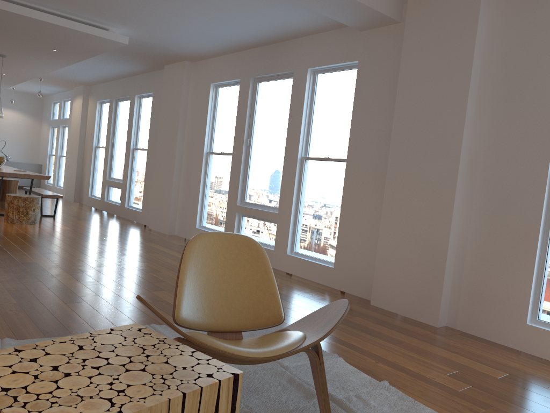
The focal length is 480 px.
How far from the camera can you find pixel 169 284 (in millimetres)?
4298

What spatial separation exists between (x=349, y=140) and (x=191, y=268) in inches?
116

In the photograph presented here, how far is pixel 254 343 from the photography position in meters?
2.04

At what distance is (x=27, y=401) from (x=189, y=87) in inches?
270

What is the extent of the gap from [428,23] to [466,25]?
0.36 m

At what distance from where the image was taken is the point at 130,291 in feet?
12.9

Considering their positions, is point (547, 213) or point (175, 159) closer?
point (547, 213)

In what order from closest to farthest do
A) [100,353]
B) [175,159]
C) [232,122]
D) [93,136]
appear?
[100,353], [232,122], [175,159], [93,136]

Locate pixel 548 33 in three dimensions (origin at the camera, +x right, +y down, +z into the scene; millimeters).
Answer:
(1985, -1252, 3454)

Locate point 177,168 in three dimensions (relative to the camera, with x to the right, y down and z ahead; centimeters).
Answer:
(-152, -60, 745)

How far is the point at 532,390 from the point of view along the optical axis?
9.07 ft

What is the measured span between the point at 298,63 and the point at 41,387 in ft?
16.3

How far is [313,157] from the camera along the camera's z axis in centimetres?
541

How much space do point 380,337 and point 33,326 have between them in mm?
2299

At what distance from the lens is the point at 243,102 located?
631 centimetres

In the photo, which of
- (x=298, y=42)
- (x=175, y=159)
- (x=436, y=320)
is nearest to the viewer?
(x=436, y=320)

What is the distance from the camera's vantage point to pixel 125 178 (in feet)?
30.1

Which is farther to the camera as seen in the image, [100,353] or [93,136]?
[93,136]

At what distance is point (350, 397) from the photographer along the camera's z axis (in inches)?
93.3

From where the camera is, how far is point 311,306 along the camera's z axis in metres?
4.10

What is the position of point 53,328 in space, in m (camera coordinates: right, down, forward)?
(-1.35, 0.74, 2.90)

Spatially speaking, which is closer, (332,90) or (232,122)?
(332,90)

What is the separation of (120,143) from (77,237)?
378cm
